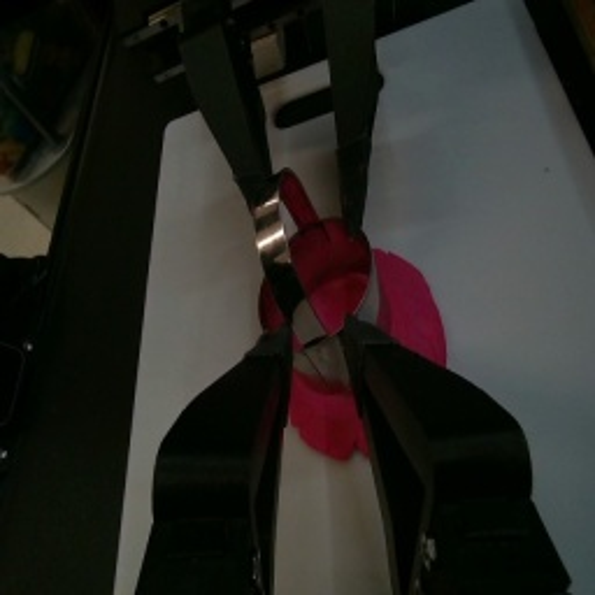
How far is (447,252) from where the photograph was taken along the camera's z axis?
0.622ft

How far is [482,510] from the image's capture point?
2.75 inches

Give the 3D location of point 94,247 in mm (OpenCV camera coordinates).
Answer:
(-157, -30, 282)

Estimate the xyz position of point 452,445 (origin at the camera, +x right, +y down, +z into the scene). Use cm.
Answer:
(3.1, 2.2, 7.1)

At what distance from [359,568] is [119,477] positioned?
0.443 ft

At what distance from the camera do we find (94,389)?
0.231 meters

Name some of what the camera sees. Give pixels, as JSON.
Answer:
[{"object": "metal cutter", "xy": [275, 228]}]

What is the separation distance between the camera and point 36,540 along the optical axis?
203mm

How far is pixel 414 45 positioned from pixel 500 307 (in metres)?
0.161

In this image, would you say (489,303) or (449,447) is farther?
(489,303)

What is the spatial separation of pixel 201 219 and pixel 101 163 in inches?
5.26

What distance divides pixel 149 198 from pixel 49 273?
9.0cm

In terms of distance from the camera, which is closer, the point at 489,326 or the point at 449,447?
the point at 449,447

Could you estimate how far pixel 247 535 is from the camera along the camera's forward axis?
0.229 feet

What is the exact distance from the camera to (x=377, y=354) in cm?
10.8

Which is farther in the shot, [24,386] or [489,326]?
[24,386]

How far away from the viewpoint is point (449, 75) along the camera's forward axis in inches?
9.21

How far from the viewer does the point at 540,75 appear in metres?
0.212
